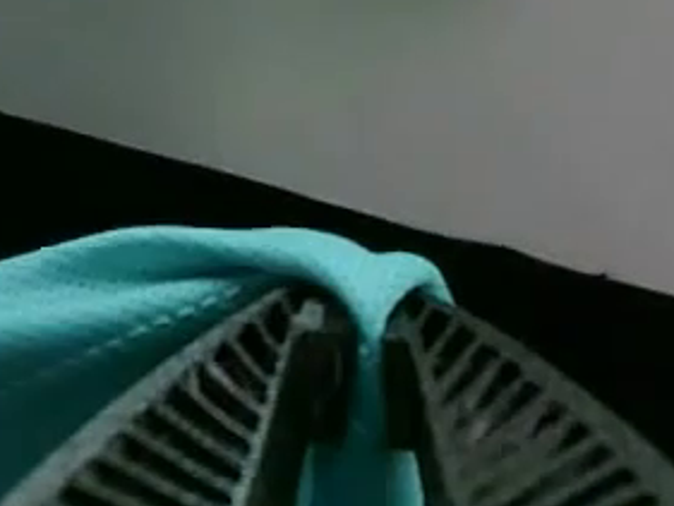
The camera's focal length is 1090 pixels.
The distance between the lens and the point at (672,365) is 490mm.
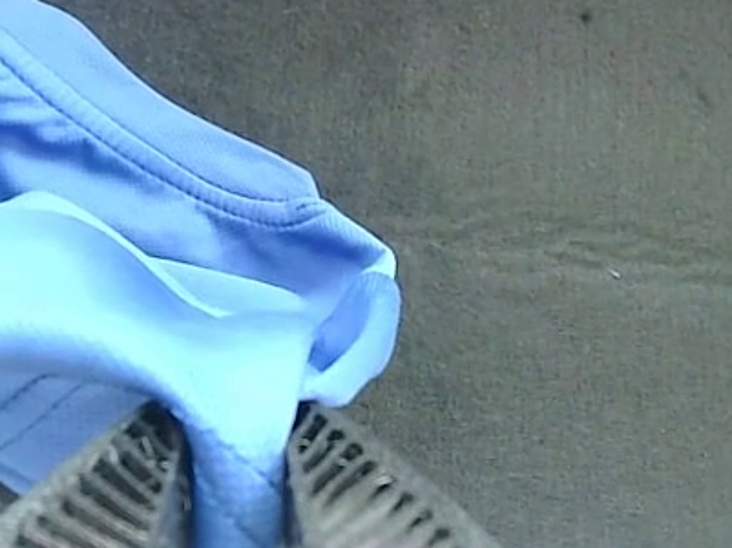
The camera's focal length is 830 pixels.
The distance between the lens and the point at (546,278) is 290mm.
